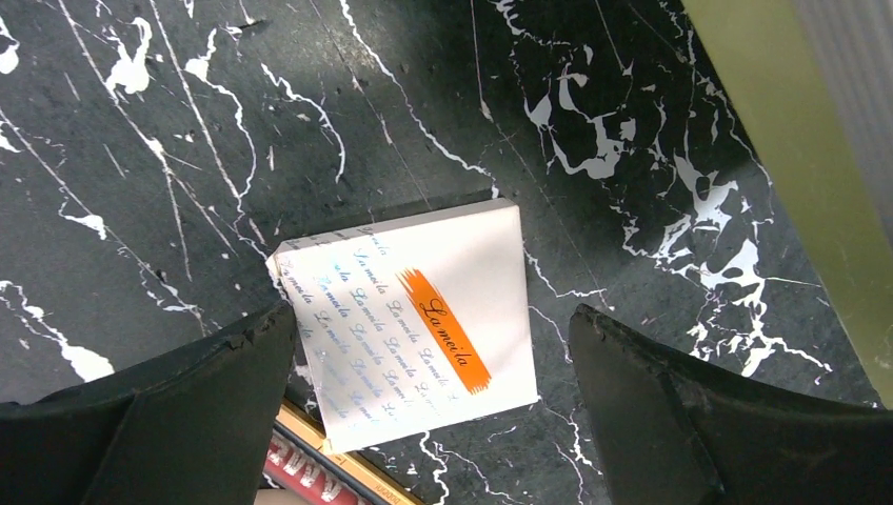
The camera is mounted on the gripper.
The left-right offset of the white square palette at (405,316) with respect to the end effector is 8 mm to the left.
